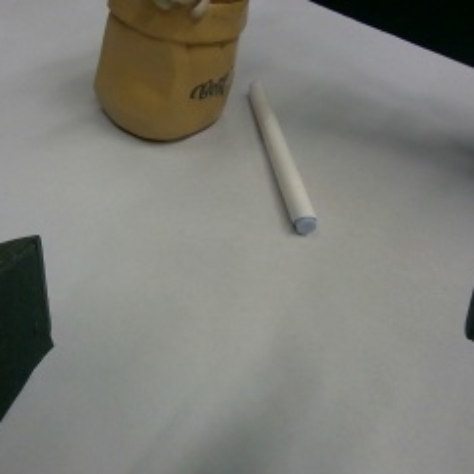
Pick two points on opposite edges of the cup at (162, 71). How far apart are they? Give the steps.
True span ≈ 7.8 cm
Edges: (97, 71), (234, 71)
Apparent span = 234 - 97 = 137 px
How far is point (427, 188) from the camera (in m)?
0.278
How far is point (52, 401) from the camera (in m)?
0.140
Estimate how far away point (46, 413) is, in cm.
13.7
